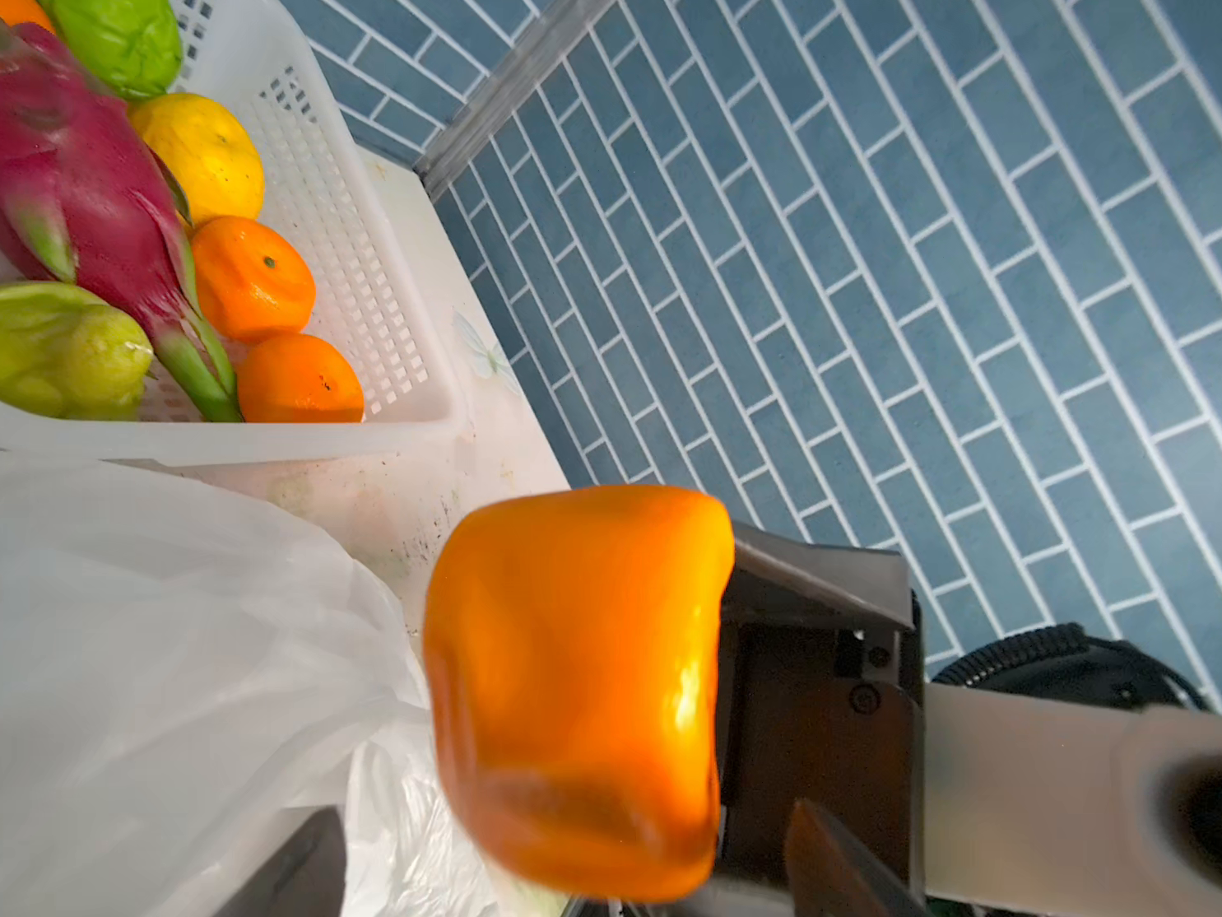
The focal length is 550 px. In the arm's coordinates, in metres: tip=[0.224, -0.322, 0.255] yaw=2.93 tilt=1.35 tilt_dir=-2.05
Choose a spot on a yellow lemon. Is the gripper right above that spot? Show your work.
Yellow lemon: pixel (184, 126)
Going straight down, the gripper lands at: (556, 831)
Error right in the picture ≈ -0.149 m
Error up in the picture ≈ 0.361 m
Picture right, in the arm's axes = (cos(yaw), sin(yaw)) = (cos(2.93), sin(2.93)) = (-0.978, 0.210)
Picture up, in the arm's axes = (-sin(yaw), cos(yaw)) = (-0.210, -0.978)
Move = error right × picture right + error up × picture up = -0.149 × (-0.978, 0.210) + 0.361 × (-0.210, -0.978) = (0.070, -0.384) m
New position = tip + move = (0.224, -0.322) + (0.070, -0.384) = (0.294, -0.706) m
Length of the move = √(0.070² + (-0.384)²) = 0.390 m
Lined up (within 0.02 m)? 0.390 ≥ 0.02, so no
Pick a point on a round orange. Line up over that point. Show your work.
Round orange: pixel (295, 376)
Going straight down, the gripper lands at: (556, 831)
Error right in the picture ≈ -0.032 m
Error up in the picture ≈ 0.263 m
Picture right, in the arm's axes = (cos(yaw), sin(yaw)) = (cos(2.93), sin(2.93)) = (-0.978, 0.210)
Picture up, in the arm's axes = (-sin(yaw), cos(yaw)) = (-0.210, -0.978)
Move = error right × picture right + error up × picture up = -0.032 × (-0.978, 0.210) + 0.263 × (-0.210, -0.978) = (-0.024, -0.264) m
New position = tip + move = (0.224, -0.322) + (-0.024, -0.264) = (0.200, -0.586) m
Length of the move = √((-0.024)² + (-0.264)²) = 0.265 m
Lined up before the move (within 0.02 m)? 0.265 ≥ 0.02, so no
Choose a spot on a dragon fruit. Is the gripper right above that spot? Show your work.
Dragon fruit: pixel (58, 174)
Going straight down, the gripper lands at: (556, 831)
Error right in the picture ≈ -0.157 m
Error up in the picture ≈ 0.251 m
Picture right, in the arm's axes = (cos(yaw), sin(yaw)) = (cos(2.93), sin(2.93)) = (-0.978, 0.210)
Picture up, in the arm's axes = (-sin(yaw), cos(yaw)) = (-0.210, -0.978)
Move = error right × picture right + error up × picture up = -0.157 × (-0.978, 0.210) + 0.251 × (-0.210, -0.978) = (0.101, -0.278) m
New position = tip + move = (0.224, -0.322) + (0.101, -0.278) = (0.325, -0.600) m
Length of the move = √(0.101² + (-0.278)²) = 0.296 m
Lined up (within 0.02 m)? 0.296 ≥ 0.02, so no
